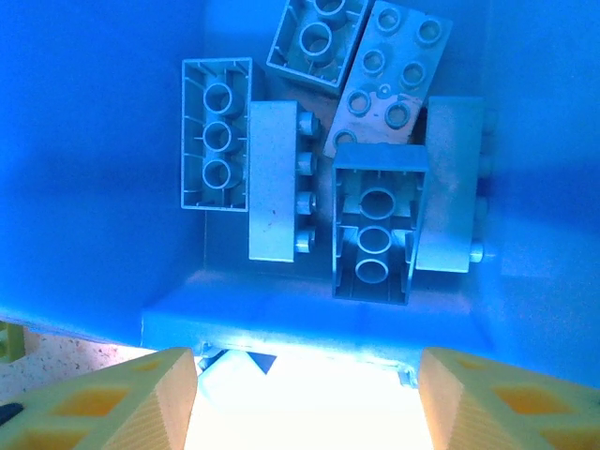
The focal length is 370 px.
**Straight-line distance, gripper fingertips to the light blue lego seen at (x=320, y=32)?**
roughly 0.127 m

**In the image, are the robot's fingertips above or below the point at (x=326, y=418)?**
above

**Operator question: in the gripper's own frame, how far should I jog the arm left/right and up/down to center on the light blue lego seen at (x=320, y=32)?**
0.006 m to the right; 0.078 m up

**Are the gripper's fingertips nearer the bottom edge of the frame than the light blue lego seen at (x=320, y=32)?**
yes

